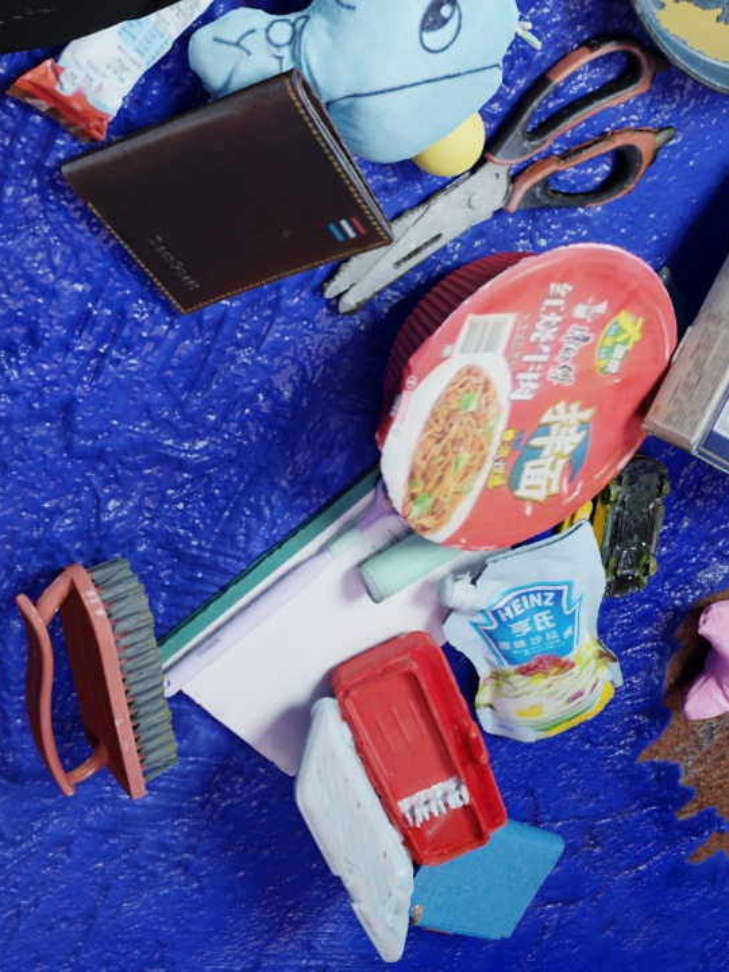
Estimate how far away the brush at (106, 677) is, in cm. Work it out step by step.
Edge pixels: (86, 568), (130, 797)
Physical size across the line of sight ≈ 12.8 cm
Size in pixels = √((130 - 86)² + (797 - 568)²) = 233 px
Focal length ≈ 1240 px
Distance from the camera = focal length · physical size / size in pixels = 1240 · 12.8 / 233 = 68.1 cm
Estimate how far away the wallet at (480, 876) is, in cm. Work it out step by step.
Edge pixels: (414, 873), (550, 873)
Physical size across the line of sight ≈ 10.5 cm
Size in pixels = 550 - 414 = 136 px
Distance from the camera = focal length · physical size / size in pixels = 1240 · 10.5 / 136 = 95.7 cm
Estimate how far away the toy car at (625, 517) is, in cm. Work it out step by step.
Edge pixels: (638, 454), (615, 596)
Physical size across the line of sight ≈ 9.7 cm
Size in pixels = √((638 - 615)² + (596 - 454)²) = 144 px
Distance from the camera = focal length · physical size / size in pixels = 1240 · 9.7 / 144 = 83.5 cm
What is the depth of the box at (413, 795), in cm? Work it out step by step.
Edge pixels: (422, 631), (389, 961)
Physical size across the line of sight ≈ 21.9 cm
Size in pixels = √((422 - 389)² + (961 - 631)²) = 332 px
Distance from the camera = focal length · physical size / size in pixels = 1240 · 21.9 / 332 = 81.8 cm
